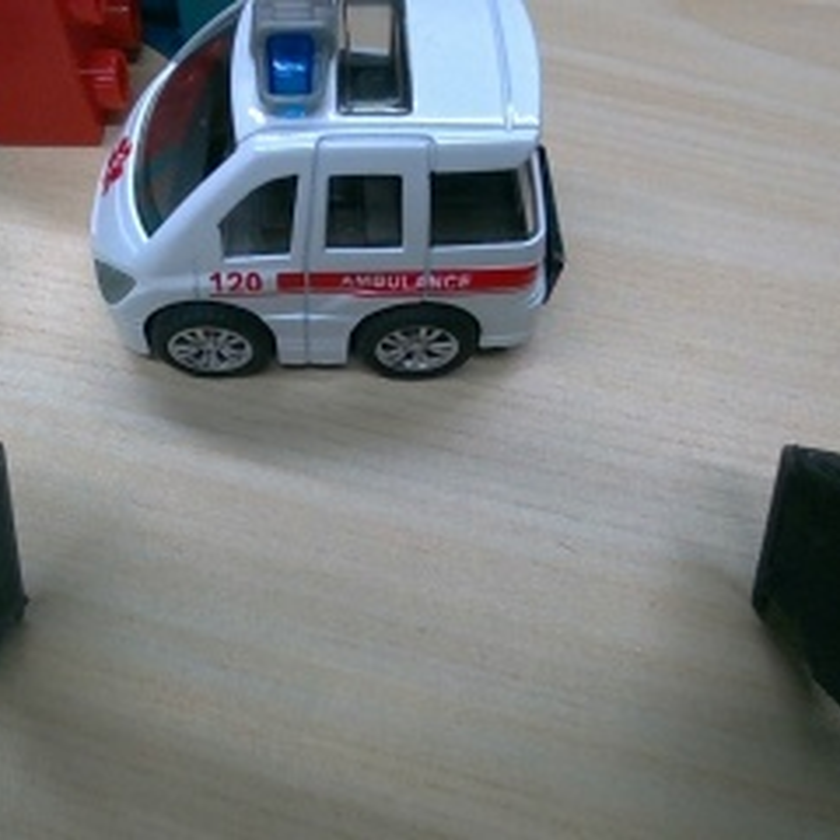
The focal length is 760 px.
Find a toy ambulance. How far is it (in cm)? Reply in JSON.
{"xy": [327, 225], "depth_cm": 8.8}
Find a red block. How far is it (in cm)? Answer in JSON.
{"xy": [43, 50], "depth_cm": 11.6}
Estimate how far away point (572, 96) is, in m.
0.138
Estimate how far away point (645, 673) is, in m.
0.092
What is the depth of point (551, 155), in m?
0.132
